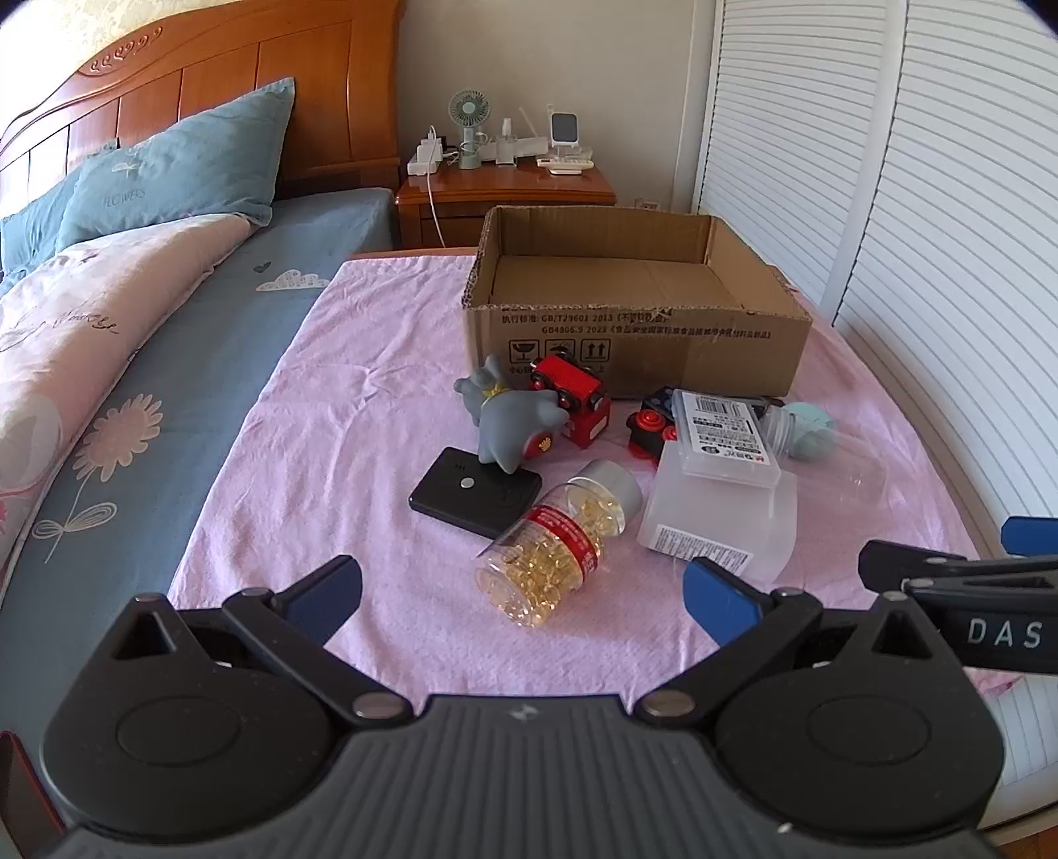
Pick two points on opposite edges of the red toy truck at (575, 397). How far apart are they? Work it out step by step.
Real size ~ 6.2 cm
Edge pixels: (547, 356), (600, 432)
Size in the image = sqrt((600 - 547)**2 + (432 - 356)**2) = 93 px
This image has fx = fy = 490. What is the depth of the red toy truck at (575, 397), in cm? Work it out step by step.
Depth = focal length * real size / size in the image = 490 * 6.2 / 93 = 32.7 cm
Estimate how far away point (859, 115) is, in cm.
52.0
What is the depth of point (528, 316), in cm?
31.1
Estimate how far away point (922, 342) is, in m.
0.488
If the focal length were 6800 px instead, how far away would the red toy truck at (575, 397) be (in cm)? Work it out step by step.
Depth = focal length * real size / size in the image = 6800 * 6.2 / 93 = 453.3 cm
